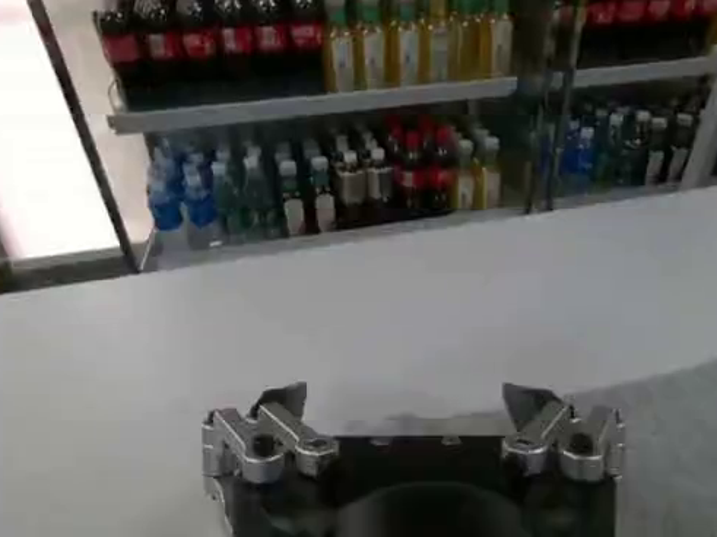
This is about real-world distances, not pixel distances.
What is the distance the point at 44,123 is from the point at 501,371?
173.8cm

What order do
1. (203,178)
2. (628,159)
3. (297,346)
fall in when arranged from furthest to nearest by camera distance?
(628,159)
(203,178)
(297,346)

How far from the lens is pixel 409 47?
1.035m

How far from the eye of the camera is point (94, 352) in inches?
11.47

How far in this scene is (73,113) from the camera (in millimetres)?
870

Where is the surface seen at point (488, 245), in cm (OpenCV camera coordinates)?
(10.0, -1.7, 36.7)

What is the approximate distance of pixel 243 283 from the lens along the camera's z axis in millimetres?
342

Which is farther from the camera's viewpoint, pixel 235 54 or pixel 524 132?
pixel 524 132

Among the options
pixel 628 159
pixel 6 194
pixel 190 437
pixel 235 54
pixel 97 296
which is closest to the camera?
pixel 190 437

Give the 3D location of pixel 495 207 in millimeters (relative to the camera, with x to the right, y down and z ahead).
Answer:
(360, -158, 1250)

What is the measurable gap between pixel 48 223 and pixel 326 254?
171.7 cm

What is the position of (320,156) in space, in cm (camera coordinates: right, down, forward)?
(-9.1, -27.0, 117.6)

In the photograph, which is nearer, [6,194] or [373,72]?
[373,72]

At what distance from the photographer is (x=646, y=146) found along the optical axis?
4.147 ft

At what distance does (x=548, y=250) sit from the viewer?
35.7 cm

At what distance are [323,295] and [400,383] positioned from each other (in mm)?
93

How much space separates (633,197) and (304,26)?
3.090 ft

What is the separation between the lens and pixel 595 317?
0.292m

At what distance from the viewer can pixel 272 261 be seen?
363 mm

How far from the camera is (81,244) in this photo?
5.819ft

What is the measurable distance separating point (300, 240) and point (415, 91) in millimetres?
427

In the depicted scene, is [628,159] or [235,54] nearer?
[235,54]

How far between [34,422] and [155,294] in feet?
0.361
